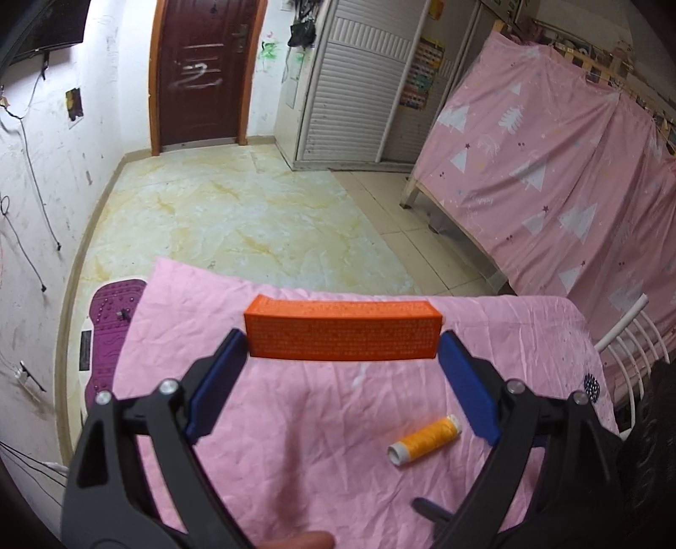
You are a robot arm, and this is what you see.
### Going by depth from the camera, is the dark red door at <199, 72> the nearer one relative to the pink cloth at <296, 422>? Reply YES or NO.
NO

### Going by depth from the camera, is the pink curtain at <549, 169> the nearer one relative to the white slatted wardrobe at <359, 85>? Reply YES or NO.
YES

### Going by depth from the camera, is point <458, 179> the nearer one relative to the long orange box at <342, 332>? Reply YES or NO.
NO

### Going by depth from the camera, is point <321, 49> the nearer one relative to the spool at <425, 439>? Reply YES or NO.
NO

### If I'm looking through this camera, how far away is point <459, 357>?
0.085 m

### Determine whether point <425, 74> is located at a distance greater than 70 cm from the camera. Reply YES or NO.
YES

